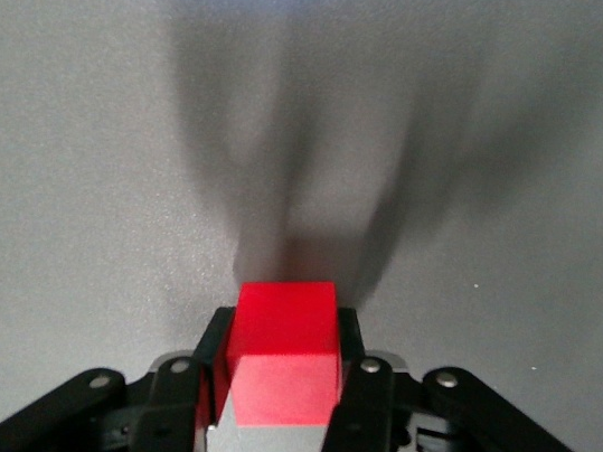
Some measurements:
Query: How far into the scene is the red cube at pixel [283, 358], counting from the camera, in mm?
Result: 131 millimeters
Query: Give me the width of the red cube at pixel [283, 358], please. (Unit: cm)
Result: 3.5 centimeters
